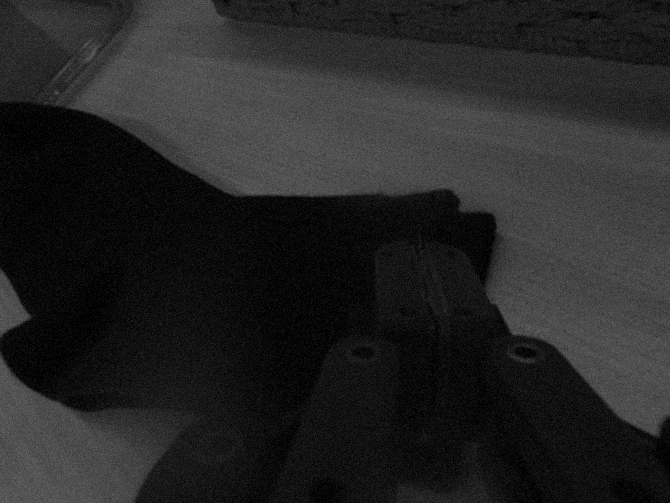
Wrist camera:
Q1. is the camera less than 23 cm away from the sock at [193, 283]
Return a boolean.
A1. true

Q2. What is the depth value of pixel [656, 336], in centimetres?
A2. 10.1

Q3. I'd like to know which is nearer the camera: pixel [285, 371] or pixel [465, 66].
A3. pixel [285, 371]

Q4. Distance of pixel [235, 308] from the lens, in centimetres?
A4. 13.0

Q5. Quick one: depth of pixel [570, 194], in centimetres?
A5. 12.5

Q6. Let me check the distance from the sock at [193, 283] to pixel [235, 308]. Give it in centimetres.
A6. 2.4

